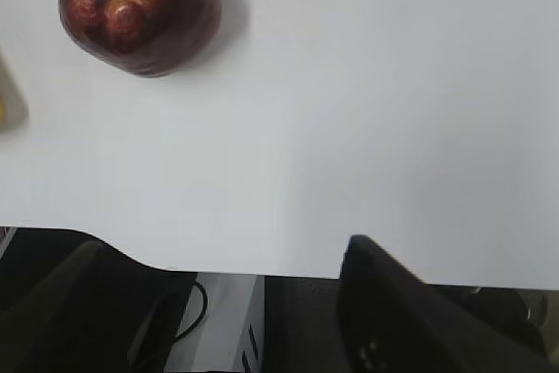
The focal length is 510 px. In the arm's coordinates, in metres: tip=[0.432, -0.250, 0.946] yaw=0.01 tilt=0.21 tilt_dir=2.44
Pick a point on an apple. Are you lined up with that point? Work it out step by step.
Apple: pixel (140, 7)
Going straight down, the gripper lands at: (267, 138)
Gap right in the image ≈ -0.046 m
Gap up in the image ≈ 0.064 m
Image right, in the arm's axes = (cos(yaw), sin(yaw)) = (cos(0.01), sin(0.01)) = (1.000, 0.010)
Image up, in the arm's axes = (-sin(yaw), cos(yaw)) = (-0.010, 1.000)
Move = gap right * image right + gap up * image up = -0.046 * (1.000, 0.010) + 0.064 * (-0.010, 1.000) = (-0.047, 0.064) m
Target = tip + move = (0.432, -0.250) + (-0.047, 0.064) = (0.385, -0.186) m
Distance to move = sqrt((-0.047)^2 + 0.064^2) = 0.079 m
Lined up (within 0.02 m)? 0.079 >= 0.02, so no
